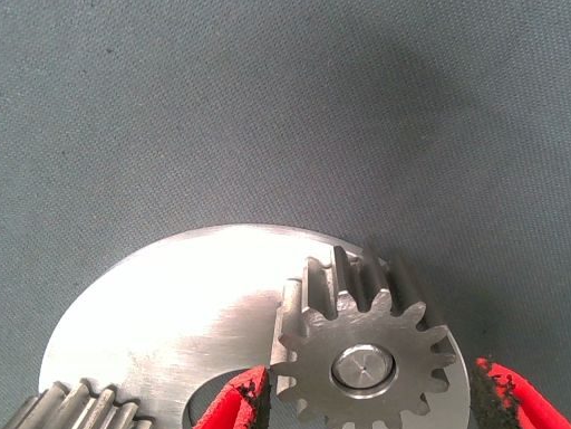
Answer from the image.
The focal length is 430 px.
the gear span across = 4.0cm.
